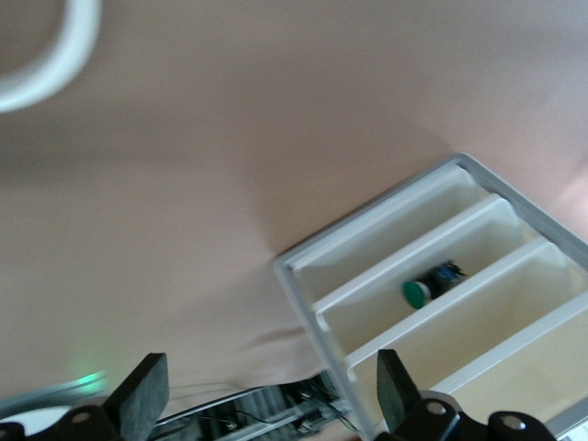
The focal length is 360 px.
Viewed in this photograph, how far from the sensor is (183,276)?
403 mm

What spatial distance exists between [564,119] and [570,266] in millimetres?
260

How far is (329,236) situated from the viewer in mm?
440

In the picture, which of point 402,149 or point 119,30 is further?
point 402,149

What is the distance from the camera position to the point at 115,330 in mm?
419

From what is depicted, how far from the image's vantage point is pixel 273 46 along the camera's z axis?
266mm

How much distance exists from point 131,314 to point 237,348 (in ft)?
0.703

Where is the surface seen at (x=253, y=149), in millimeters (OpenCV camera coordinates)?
(-40, -68, 323)

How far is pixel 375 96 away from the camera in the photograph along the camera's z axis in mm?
338

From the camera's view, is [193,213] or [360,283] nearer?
[193,213]

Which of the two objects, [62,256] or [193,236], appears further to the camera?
[193,236]

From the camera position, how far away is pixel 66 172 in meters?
0.267

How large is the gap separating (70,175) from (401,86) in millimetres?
300

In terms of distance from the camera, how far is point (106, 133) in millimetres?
260

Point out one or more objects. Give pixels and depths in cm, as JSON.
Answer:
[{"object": "green-capped button", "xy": [421, 292], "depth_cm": 44.5}]

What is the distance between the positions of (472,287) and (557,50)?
285 millimetres

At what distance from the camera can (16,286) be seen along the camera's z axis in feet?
1.047

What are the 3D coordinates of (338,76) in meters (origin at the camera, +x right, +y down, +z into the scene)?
(0.036, -0.128, 0.307)
